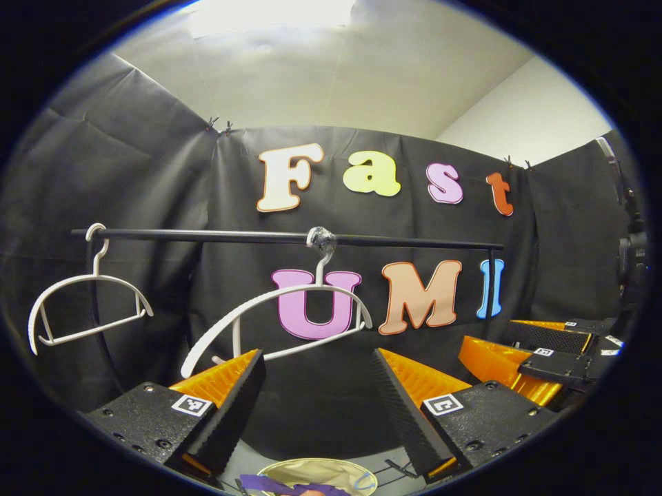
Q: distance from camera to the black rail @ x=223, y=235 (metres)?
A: 0.257
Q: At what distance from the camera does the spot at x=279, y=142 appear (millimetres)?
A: 880
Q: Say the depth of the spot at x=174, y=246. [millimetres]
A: 582
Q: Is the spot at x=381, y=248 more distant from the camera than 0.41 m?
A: yes
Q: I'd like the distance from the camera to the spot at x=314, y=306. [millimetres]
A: 663
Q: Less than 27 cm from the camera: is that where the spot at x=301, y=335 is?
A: no
